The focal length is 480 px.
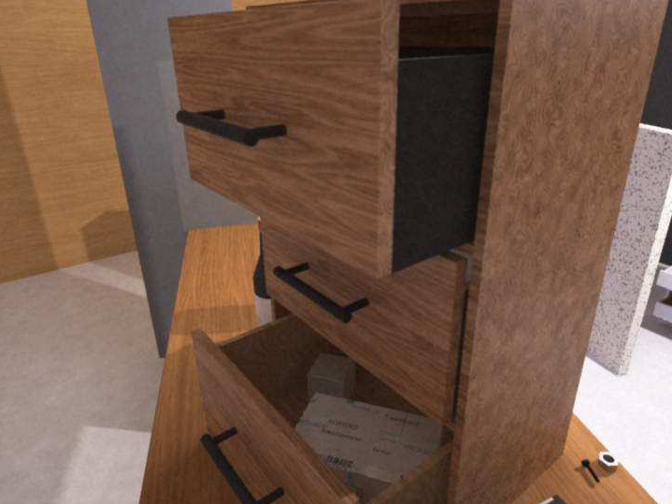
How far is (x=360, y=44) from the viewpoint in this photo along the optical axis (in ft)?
0.792

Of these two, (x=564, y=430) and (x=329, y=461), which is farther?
(x=564, y=430)

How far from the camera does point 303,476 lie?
39.4 centimetres

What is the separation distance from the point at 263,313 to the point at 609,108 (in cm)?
51.7

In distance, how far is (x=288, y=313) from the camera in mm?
639

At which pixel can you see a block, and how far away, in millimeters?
(332, 376), 624 millimeters

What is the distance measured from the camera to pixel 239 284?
3.234 ft

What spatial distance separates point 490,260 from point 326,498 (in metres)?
0.218

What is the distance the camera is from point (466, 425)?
39.3 cm

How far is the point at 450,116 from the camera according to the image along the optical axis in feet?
0.921

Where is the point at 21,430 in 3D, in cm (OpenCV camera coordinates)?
(-105.7, 60.0, 163.0)

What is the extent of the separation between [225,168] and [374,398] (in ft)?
1.293

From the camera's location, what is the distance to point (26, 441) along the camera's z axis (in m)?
1.585

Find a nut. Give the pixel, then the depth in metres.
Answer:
(610, 459), 0.565 metres

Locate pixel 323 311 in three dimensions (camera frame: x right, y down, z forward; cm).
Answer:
(-1.3, 6.2, 49.8)

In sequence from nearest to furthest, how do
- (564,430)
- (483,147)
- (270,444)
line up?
(483,147) < (270,444) < (564,430)

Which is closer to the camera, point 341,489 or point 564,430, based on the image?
point 341,489

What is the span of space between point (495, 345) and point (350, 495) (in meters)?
0.158

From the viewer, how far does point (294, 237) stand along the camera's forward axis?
505 mm
